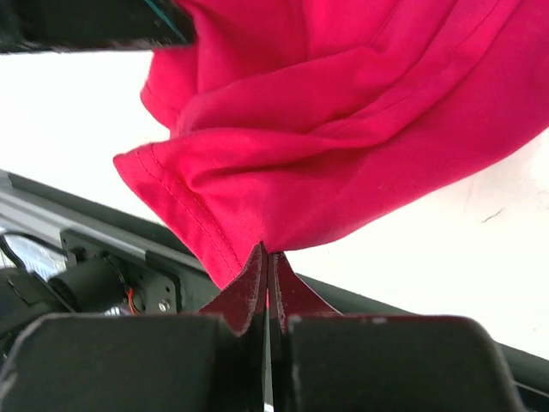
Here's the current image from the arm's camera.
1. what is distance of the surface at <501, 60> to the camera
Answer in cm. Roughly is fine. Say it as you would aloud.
fifteen centimetres
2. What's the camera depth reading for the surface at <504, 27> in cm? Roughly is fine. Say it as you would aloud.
fifteen centimetres
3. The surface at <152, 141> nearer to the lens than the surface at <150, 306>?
yes
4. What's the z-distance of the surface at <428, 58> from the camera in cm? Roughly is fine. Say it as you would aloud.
seventeen centimetres
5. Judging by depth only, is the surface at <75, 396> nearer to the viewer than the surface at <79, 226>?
yes
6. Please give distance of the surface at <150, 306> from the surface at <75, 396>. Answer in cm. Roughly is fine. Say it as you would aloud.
thirty-seven centimetres
